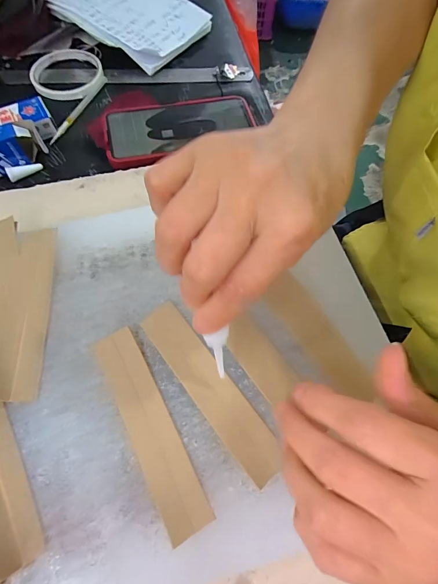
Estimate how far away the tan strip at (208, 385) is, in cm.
21.2
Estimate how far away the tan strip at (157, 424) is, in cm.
20.1
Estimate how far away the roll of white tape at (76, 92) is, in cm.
40.5
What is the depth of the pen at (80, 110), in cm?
38.0
